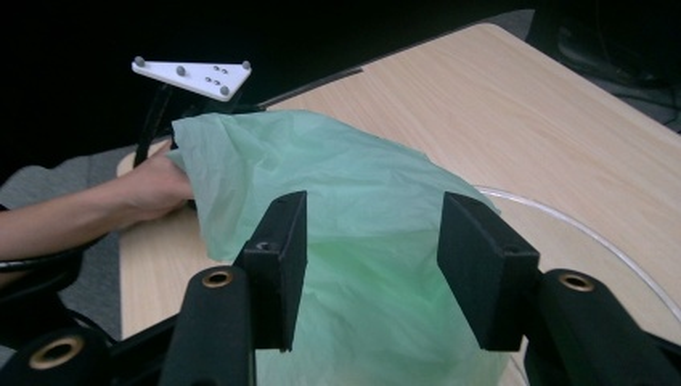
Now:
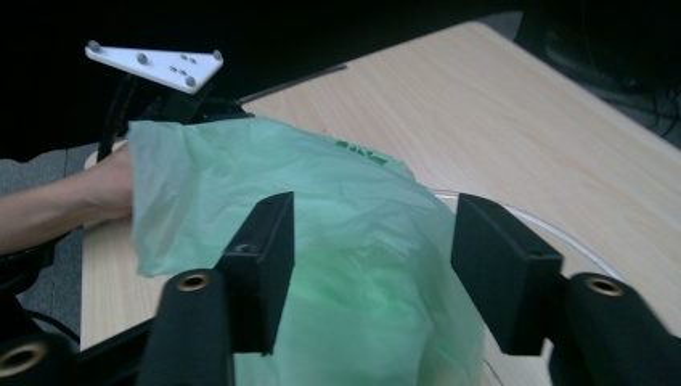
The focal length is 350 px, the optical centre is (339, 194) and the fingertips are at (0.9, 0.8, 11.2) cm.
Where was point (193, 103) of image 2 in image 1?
[227, 110]
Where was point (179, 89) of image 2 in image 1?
[213, 97]
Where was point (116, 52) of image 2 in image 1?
[158, 65]
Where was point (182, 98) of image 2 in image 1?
[216, 106]
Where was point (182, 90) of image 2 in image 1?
[216, 99]
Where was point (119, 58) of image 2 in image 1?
[161, 71]
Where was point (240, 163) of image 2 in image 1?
[285, 155]
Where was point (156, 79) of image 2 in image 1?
[193, 89]
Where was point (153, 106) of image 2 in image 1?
[187, 114]
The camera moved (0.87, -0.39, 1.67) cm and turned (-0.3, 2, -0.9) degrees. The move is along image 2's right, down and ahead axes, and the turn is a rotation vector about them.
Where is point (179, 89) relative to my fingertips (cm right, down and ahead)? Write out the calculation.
Match in image 1: (213, 97)
Lens distortion: small, but there's too little parallax to triangulate reliably
Estimated depth ≈ 26.3 cm
Right of the camera = (x − centre x) × depth / focal length = (179 − 339) × 26.3 / 350 = -12.0 cm
Down from the camera = (y − centre y) × depth / focal length = (89 − 194) × 26.3 / 350 = -7.9 cm
From the fingertips = (right, down, depth) − fingertips = (-12.0, -7.9, 26.3) − (0.9, 0.8, 11.2) = (-12.9, -8.7, 15.1) cm
Would closing now pinch that exact spot? no
